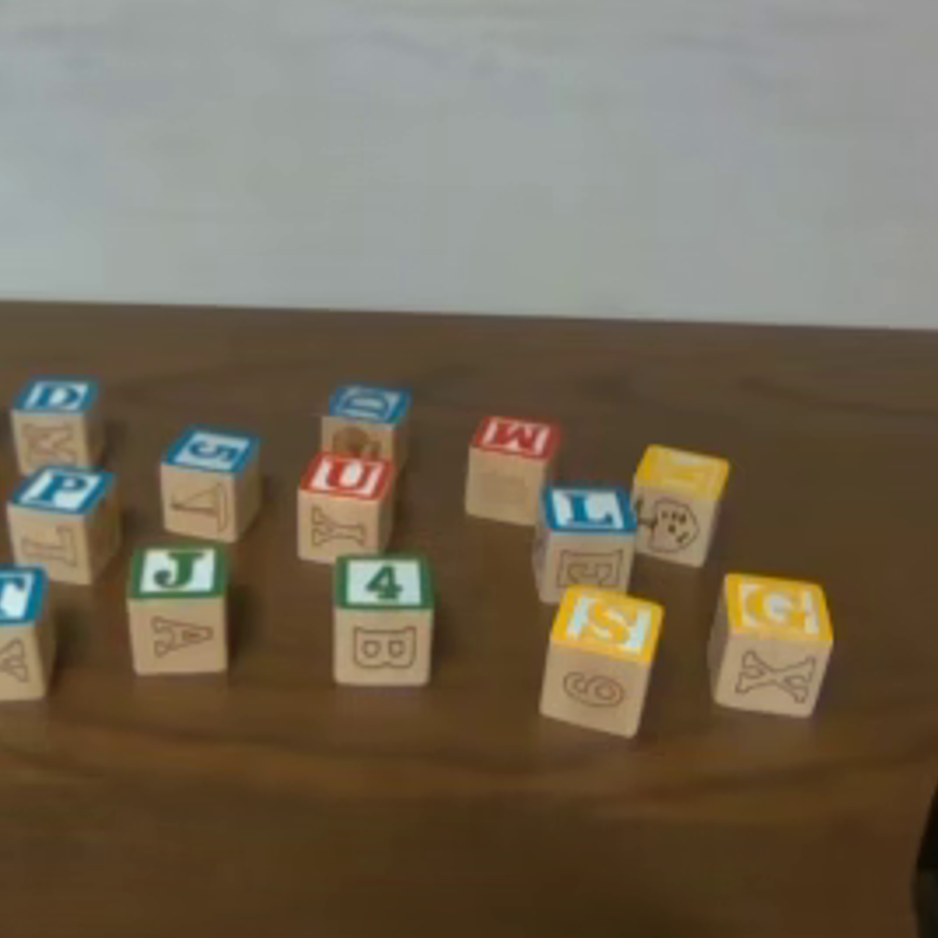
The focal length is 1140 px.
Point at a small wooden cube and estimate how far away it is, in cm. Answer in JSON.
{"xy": [775, 631], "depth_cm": 33.7}
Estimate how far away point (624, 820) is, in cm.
31.5
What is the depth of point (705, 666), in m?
0.370
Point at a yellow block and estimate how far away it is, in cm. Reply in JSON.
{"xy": [603, 624], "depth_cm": 33.9}
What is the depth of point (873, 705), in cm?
35.4
